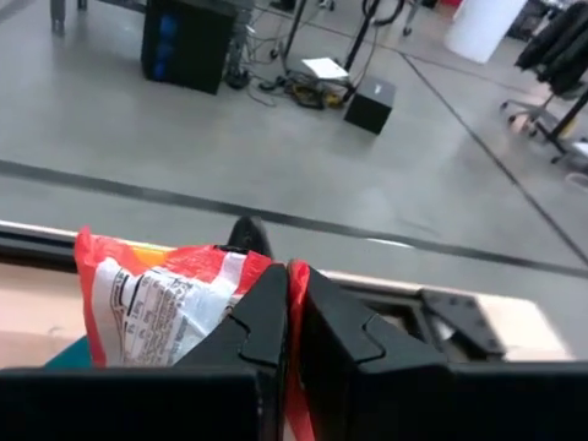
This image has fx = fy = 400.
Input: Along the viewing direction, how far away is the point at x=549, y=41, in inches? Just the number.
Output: 133.5
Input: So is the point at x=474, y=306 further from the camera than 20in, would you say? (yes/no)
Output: no
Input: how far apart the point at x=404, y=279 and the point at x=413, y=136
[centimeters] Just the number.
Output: 160.4
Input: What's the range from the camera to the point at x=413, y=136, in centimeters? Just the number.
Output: 312.9
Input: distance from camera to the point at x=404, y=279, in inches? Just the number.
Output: 73.6
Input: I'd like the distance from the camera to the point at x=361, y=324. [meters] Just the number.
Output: 0.072
